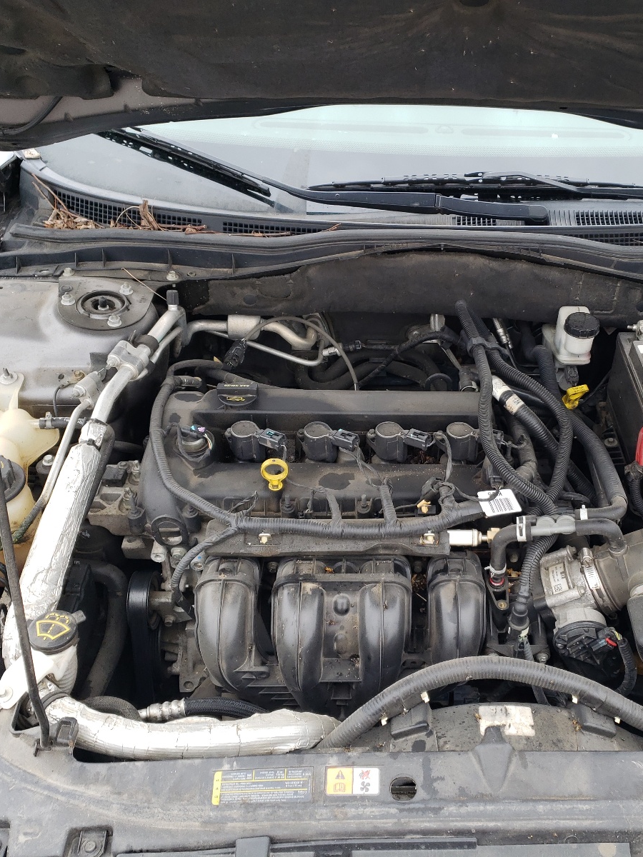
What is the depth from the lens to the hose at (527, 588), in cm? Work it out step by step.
Edges: (545, 535), (509, 641)
Real span across the line of sight ≈ 13.5 cm
Span in the image = sqrt((545 - 509)^2 + (641 - 535)^2) = 112 px
Focal length ≈ 860 px
Distance from the camera = focal length * real span / span in the image = 860 * 13.5 / 112 = 103.7 cm
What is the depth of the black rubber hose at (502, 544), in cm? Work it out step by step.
Edges: (513, 524), (492, 573)
Real span across the line of sight ≈ 6.4 cm
Span in the image = sqrt((513 - 492)^2 + (573 - 524)^2) = 53 px
Distance from the camera = focal length * real span / span in the image = 860 * 6.4 / 53 = 103.8 cm
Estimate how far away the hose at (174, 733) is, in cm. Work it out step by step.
Edges: (46, 713), (332, 730)
Real span across the line of sight ≈ 29.3 cm
Span in the image = sqrt((332 - 46)^2 + (730 - 713)^2) = 287 px
Distance from the camera = focal length * real span / span in the image = 860 * 29.3 / 287 = 87.8 cm
